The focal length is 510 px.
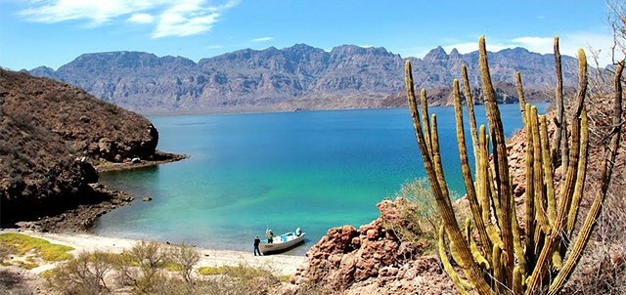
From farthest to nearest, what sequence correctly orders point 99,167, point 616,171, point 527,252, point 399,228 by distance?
1. point 99,167
2. point 399,228
3. point 616,171
4. point 527,252

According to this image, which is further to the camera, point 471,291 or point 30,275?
point 30,275

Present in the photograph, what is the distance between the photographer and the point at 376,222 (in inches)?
479

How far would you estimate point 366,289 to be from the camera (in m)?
11.2

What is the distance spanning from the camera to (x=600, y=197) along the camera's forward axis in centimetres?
729

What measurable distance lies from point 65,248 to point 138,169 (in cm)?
3721

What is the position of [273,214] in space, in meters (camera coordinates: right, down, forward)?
(-2.79, 4.73, 36.31)

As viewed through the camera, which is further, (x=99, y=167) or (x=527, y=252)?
(x=99, y=167)

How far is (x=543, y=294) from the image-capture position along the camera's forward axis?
7.54 m

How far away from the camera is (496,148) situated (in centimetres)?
766

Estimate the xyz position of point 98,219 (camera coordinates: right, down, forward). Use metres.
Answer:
(-15.11, 5.06, 36.22)

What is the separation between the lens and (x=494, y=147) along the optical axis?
7762mm

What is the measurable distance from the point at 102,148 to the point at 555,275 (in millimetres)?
65228

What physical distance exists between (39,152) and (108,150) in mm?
24071

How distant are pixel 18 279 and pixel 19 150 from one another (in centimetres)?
2347

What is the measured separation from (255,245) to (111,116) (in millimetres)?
54526

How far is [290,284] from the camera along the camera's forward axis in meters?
12.6

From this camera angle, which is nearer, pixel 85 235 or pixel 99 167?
pixel 85 235

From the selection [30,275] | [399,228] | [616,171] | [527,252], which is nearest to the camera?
[527,252]

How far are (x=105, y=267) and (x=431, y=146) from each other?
14.3m

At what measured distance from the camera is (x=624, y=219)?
26.3 ft

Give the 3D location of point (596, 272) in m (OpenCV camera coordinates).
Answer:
(4.67, 2.06, 8.48)

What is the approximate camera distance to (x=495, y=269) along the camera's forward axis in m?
7.67
